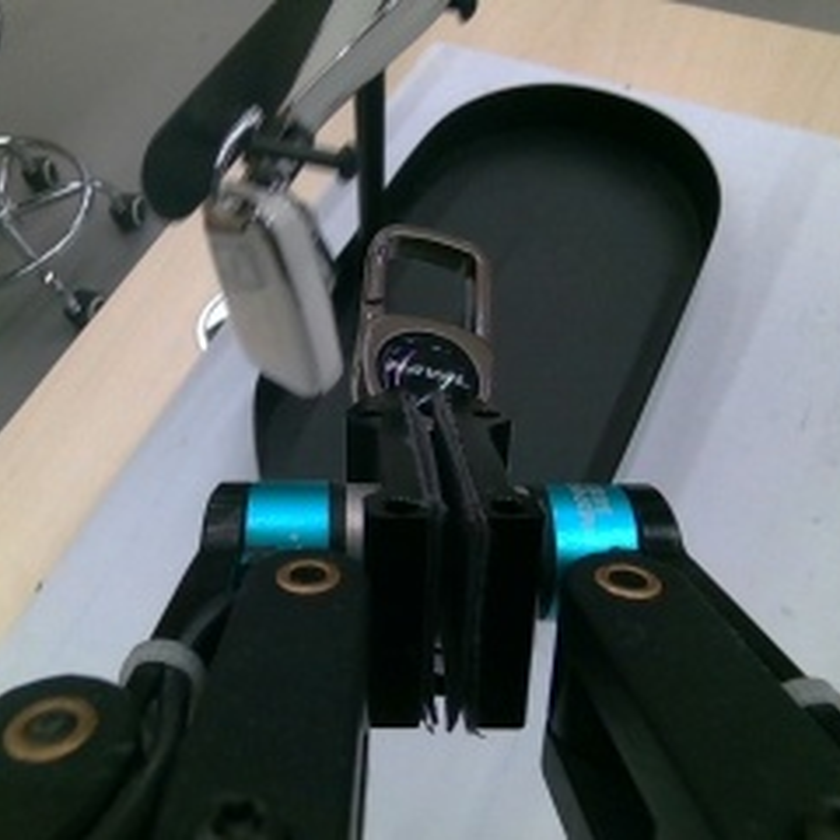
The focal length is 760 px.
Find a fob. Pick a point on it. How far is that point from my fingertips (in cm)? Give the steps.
Where the fingertips would meet: pixel (411, 470), depth ≈ 11.4 cm
Fob: pixel (278, 278), depth ≈ 20.5 cm
Ahead = object depth - fingertip depth = 20.5 - 11.4 = 9.1 cm
Right of the fingertips ≈ -2.8 cm
Down from the fingertips ≈ -4.6 cm
Total distance = √(ahead² + right² + down²) = √(9.1² + (-2.8)² + (-4.6)²) = 10.6 cm
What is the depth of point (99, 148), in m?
1.433
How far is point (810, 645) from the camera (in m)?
0.287
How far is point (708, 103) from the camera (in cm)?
45.7
